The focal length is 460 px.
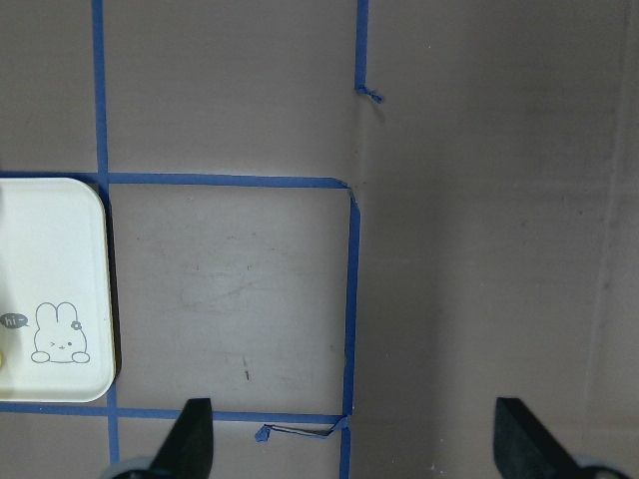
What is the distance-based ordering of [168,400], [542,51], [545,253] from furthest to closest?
1. [168,400]
2. [545,253]
3. [542,51]

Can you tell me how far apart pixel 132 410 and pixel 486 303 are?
37.5 cm

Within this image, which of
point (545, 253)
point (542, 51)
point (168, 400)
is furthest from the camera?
point (168, 400)

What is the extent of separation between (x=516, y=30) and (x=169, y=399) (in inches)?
19.16

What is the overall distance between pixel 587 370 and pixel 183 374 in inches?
15.98

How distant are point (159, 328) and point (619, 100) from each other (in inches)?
19.19

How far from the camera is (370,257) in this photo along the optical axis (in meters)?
0.45

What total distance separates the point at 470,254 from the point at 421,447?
20.6 cm

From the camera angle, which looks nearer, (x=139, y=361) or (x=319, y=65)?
(x=319, y=65)

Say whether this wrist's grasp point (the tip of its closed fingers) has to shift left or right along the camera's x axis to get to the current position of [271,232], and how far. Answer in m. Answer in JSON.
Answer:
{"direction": "left", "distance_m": 0.061}

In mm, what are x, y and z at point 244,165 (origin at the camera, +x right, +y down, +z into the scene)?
(-73, -72, 437)

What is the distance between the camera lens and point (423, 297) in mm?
453

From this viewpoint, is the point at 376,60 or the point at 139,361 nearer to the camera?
the point at 376,60

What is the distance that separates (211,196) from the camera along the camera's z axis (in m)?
0.44

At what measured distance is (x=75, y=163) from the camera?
17.31 inches

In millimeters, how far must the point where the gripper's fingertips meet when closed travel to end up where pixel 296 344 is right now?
308

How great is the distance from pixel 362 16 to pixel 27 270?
15.82 inches

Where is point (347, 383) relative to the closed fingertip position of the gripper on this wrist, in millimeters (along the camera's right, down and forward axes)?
(14, 86, 307)

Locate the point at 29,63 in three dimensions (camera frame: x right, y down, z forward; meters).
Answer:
(-0.271, -0.165, 0.427)

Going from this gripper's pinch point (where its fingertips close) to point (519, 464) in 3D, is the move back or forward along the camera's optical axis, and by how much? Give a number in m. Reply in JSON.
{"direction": "back", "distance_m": 0.033}

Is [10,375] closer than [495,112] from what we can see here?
No

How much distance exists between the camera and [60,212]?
0.45 m

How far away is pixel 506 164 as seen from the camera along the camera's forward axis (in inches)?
17.01

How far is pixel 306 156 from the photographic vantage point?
0.43 metres

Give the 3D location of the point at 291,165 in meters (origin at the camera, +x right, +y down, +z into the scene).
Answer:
(-0.029, -0.072, 0.436)

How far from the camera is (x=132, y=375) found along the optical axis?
471 millimetres

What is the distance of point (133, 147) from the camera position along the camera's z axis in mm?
437
